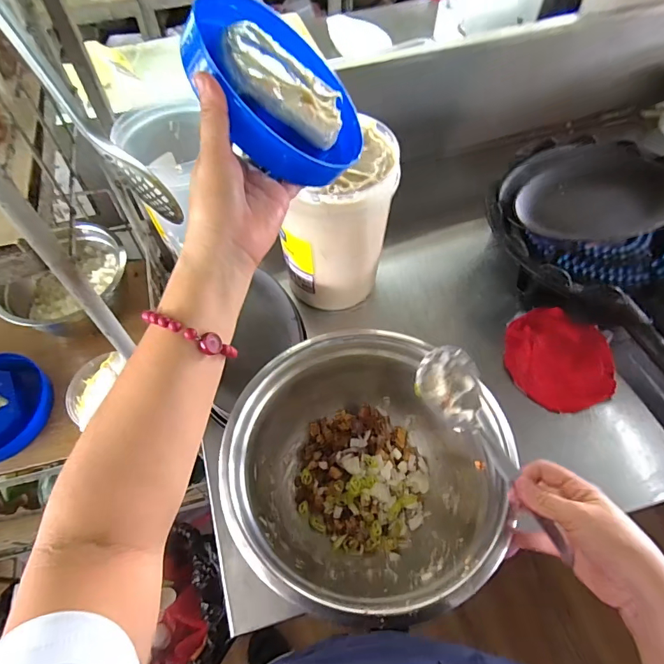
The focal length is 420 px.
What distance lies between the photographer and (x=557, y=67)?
3.179 ft

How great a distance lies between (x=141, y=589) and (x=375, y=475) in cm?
31.1

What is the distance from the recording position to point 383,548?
0.477 meters

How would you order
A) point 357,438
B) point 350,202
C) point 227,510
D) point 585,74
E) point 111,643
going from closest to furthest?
1. point 111,643
2. point 227,510
3. point 350,202
4. point 357,438
5. point 585,74

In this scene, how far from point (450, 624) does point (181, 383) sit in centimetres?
118.1

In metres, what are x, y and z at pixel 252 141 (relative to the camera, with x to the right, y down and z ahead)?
(-0.060, -0.141, 0.324)

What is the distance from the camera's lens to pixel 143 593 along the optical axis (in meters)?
0.248

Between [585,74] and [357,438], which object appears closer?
[357,438]

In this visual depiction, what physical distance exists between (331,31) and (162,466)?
1228 mm

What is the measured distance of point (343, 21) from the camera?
113.4 cm

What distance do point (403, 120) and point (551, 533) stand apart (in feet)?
3.224

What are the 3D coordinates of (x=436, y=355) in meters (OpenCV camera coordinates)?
(0.101, 0.025, 0.414)

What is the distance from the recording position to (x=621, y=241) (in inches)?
25.25

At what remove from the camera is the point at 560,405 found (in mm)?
585

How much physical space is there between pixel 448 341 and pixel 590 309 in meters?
0.219

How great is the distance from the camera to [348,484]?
506 millimetres

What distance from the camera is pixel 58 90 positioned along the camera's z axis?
285 mm

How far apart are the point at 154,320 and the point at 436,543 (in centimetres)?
37.9

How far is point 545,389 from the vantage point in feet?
1.942

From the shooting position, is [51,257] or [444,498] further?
[444,498]

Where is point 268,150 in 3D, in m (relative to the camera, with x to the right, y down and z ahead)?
(-0.049, -0.139, 0.335)

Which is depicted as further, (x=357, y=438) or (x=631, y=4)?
(x=631, y=4)

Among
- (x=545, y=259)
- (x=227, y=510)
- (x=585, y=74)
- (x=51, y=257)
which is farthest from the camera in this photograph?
(x=585, y=74)
